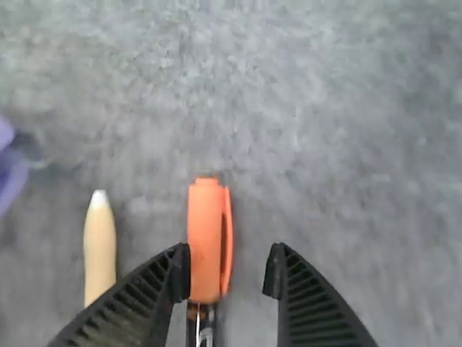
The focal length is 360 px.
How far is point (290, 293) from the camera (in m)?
0.103
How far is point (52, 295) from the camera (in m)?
0.137
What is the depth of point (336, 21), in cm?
13.4
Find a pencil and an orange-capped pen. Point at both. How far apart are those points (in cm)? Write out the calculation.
Pencil: pixel (101, 245), depth ≈ 12.9 cm
Orange-capped pen: pixel (209, 236), depth ≈ 12.7 cm
Offset across the image ≈ 3.8 cm
Depth offset = 12.9 − 12.7 = 0.2 cm
Distance = √(offset across the image² + depth offset²) = √(3.8² + 0.2²) = 3.8 cm
